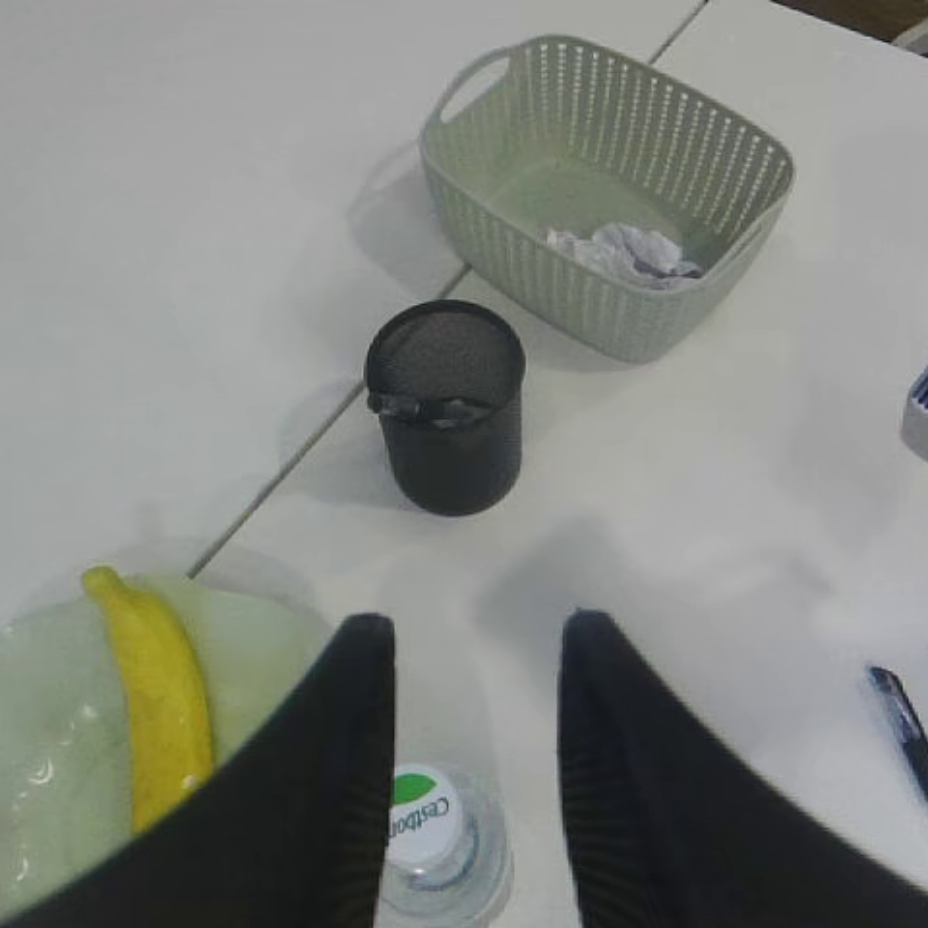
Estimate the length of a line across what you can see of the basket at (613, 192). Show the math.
True span ≈ 17.3 cm
Edges: (522, 307), (659, 71)
Span in pixels = √((659 - 522)² + (307 - 71)²) = 273 px
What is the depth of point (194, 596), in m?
0.492
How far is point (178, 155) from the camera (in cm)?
72.5
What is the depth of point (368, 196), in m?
0.694
